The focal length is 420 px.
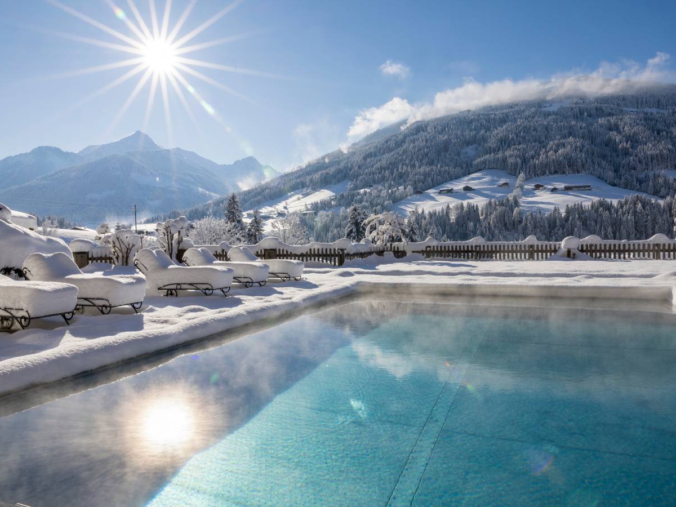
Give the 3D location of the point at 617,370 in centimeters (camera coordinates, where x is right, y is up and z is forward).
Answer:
(285, -120, 430)

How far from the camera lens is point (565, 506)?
2176 millimetres

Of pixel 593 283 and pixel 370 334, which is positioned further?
pixel 593 283

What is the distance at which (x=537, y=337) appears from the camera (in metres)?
5.76

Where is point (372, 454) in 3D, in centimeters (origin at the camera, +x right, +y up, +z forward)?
(23, -131, 275)

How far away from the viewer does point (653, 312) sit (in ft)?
23.8

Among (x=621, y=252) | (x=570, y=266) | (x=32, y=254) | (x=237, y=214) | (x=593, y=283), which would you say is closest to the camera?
(x=32, y=254)

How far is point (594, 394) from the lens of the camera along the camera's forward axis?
369 centimetres

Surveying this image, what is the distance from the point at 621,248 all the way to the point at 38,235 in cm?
2052

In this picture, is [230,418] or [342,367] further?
[342,367]

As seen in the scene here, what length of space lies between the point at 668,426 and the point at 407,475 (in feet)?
6.77

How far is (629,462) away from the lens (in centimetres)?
259

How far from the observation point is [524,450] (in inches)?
108

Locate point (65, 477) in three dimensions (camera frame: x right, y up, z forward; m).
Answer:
(-1.53, -1.27, 2.40)

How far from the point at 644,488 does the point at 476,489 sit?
0.92 metres

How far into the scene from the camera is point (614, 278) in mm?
10096

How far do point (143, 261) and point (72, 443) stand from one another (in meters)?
6.91

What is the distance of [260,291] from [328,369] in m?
5.37

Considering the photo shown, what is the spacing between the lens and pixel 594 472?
2.48 meters

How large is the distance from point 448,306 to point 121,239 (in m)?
11.5

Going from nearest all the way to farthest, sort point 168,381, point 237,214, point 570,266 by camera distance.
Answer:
point 168,381 → point 570,266 → point 237,214

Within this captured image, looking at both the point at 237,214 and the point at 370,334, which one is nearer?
the point at 370,334

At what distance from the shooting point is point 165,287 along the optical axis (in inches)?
356
